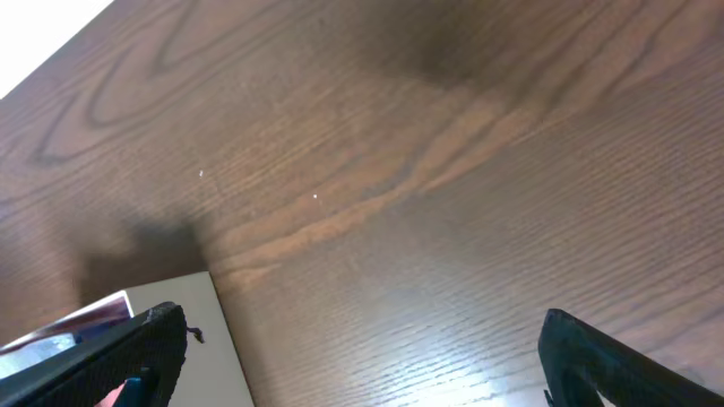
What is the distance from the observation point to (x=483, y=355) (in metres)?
0.277

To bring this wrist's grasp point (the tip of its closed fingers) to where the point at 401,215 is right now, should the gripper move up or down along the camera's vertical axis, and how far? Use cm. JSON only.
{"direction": "up", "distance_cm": 2.4}

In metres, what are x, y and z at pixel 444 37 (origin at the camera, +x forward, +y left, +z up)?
(0.294, -0.069, 0.132)

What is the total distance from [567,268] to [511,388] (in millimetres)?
98

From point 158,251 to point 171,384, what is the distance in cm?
32.6

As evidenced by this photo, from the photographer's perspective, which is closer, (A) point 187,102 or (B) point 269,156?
(B) point 269,156

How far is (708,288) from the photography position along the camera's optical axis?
23.6cm

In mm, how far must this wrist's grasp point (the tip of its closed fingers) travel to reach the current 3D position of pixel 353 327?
226

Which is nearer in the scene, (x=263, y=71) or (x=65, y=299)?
(x=263, y=71)

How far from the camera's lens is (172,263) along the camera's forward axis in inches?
14.56

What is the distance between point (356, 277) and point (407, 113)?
14.3 centimetres

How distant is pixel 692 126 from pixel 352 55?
25.1 centimetres

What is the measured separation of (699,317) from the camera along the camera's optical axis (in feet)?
0.779

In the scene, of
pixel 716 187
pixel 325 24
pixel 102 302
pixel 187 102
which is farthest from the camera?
pixel 187 102

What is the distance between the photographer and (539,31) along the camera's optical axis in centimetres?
27.2

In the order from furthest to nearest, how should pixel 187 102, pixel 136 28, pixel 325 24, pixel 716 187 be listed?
pixel 136 28, pixel 187 102, pixel 325 24, pixel 716 187

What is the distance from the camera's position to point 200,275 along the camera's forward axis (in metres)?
0.344

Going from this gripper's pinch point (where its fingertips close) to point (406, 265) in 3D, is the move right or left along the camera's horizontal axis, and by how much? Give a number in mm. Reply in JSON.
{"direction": "right", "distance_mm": 39}

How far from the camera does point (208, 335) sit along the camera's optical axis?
12.62 inches

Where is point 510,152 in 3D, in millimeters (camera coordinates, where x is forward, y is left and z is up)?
(276, -115, 38)

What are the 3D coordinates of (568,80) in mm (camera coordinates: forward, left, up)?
(265, -153, 88)

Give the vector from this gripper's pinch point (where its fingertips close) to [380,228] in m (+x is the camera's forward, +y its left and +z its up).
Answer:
(0.210, -0.018, 0.012)

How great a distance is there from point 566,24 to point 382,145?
6.34 inches

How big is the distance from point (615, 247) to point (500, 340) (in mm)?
105

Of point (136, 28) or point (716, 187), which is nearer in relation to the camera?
point (716, 187)

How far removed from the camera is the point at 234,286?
347 millimetres

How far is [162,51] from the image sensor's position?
38.3 centimetres
